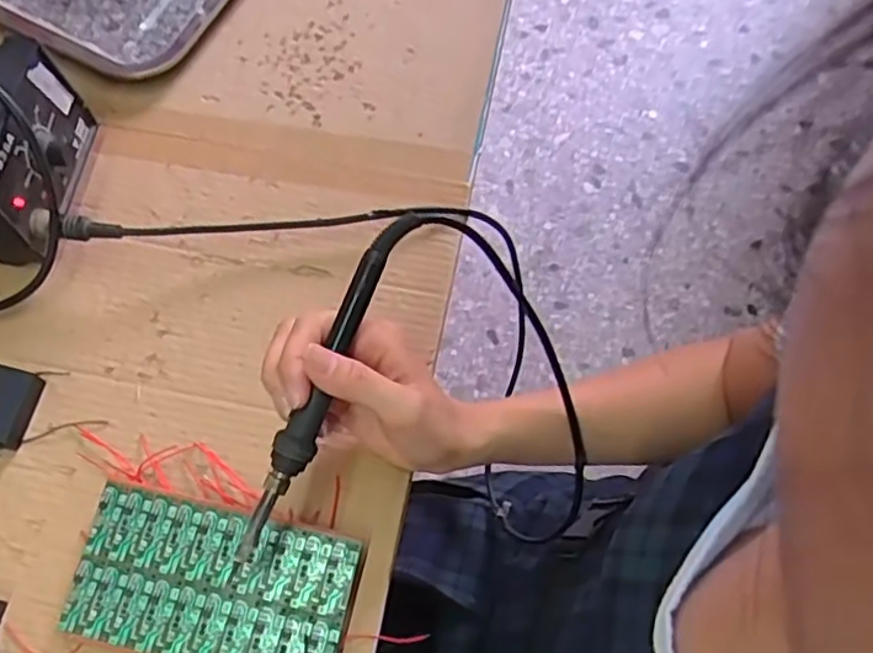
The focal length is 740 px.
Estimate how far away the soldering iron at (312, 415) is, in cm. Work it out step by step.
Opposite edges: (407, 214), (237, 564)
Physical size across the view ≈ 20.0 cm
Apparent size = sqrt((407 - 237)^2 + (564 - 214)^2) = 389 px
Depth = focal length * physical size / apparent size = 740 * 20.0 / 389 = 38.0 cm
